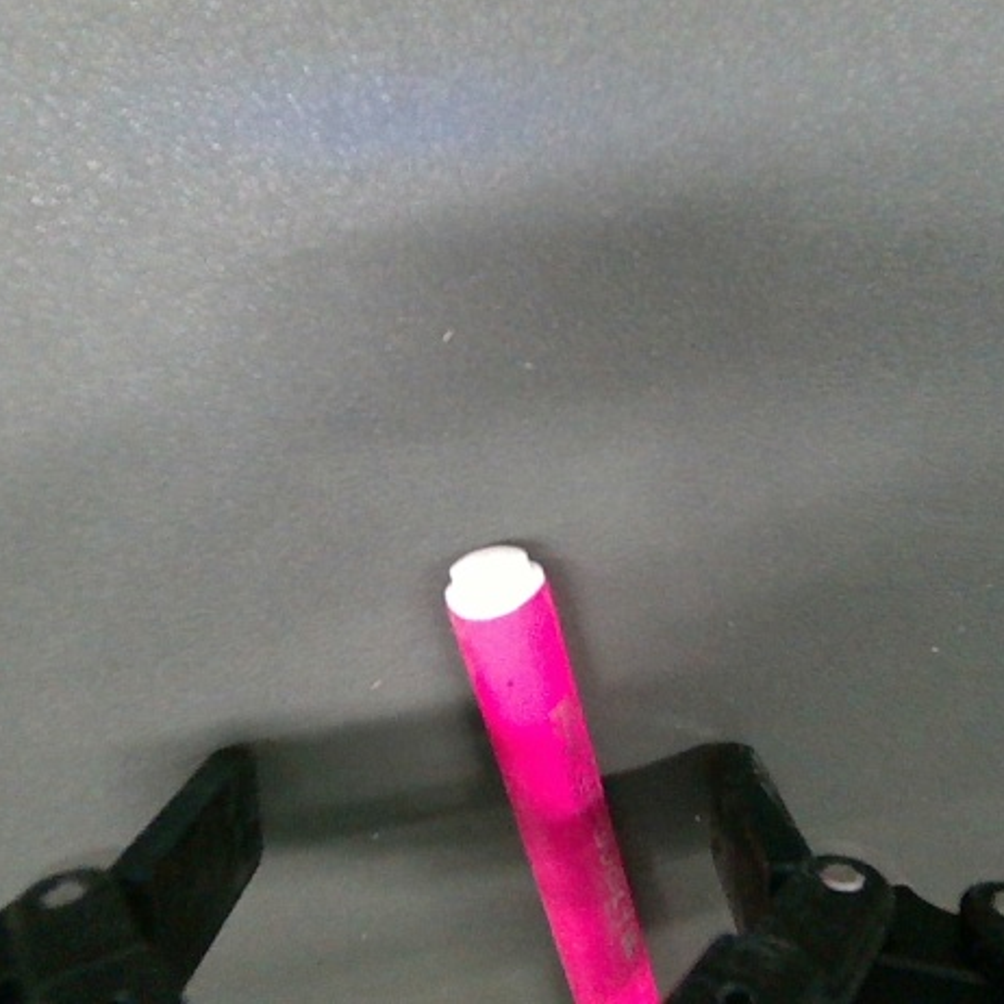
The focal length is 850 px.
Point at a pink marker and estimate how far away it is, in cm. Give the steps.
Pixel: (503, 613)
Edge pixels: (508, 791), (596, 768)
Size in pixels = √((596 - 508)² + (791 - 768)²) = 91 px
Physical size ≈ 1.4 cm
Depth = focal length · physical size / size in pixels = 850 · 1.4 / 91 = 13.1 cm
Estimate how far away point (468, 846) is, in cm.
14.8
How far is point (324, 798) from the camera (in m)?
0.144
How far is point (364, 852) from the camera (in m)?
0.148
